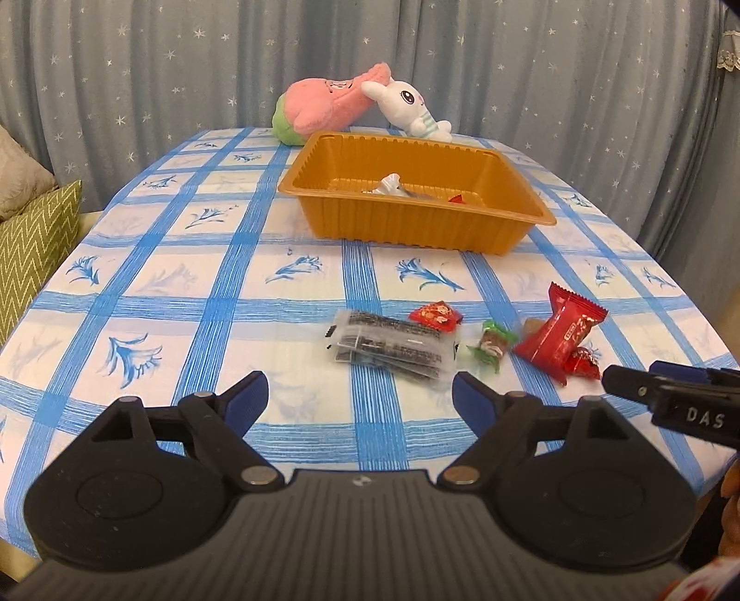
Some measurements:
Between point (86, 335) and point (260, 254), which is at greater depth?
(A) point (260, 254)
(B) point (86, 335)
(A)
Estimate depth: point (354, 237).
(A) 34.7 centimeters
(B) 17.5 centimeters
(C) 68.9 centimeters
(A)
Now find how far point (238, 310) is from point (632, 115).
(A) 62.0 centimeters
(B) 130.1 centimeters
(B)
